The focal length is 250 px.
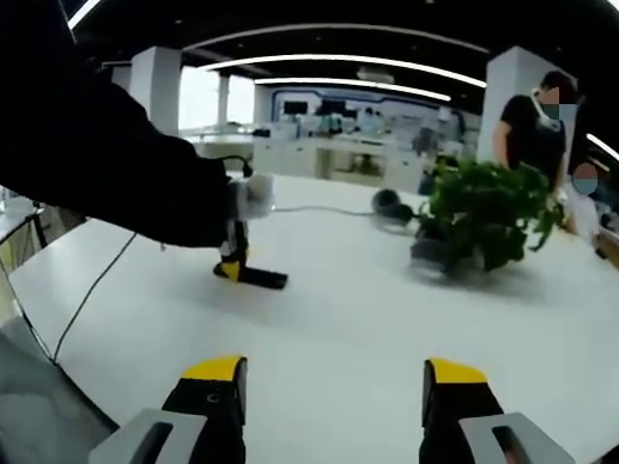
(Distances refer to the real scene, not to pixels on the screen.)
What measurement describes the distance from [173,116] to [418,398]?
4.600 metres

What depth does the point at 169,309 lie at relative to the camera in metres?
0.367

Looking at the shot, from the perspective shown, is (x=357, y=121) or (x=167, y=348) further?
(x=357, y=121)

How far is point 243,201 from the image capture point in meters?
0.372

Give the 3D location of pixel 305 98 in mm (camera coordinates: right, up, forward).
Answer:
(-121, 2735, 4682)

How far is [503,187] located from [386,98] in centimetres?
478.5

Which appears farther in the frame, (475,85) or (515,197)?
(475,85)

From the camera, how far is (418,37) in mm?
2653

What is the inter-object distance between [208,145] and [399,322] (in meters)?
3.253

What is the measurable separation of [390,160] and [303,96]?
10.350ft

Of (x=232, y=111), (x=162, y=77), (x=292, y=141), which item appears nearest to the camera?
(x=292, y=141)

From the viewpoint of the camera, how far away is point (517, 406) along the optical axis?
0.630 ft

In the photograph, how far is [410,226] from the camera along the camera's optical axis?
2.445 ft

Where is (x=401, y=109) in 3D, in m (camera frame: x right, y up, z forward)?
(1.703, 2.359, 4.183)

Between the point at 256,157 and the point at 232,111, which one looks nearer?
the point at 256,157

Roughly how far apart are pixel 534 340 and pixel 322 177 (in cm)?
291.4

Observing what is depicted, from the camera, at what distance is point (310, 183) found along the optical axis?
1.129 m

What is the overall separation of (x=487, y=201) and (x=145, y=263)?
2.458 feet

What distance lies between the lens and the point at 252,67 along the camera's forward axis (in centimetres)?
443.3

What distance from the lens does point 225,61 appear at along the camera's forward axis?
13.031 feet

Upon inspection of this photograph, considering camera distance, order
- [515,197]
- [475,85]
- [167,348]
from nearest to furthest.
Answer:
[167,348], [515,197], [475,85]

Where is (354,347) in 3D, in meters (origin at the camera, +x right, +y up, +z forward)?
(0.062, -0.164, 0.328)

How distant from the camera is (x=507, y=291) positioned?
437 mm
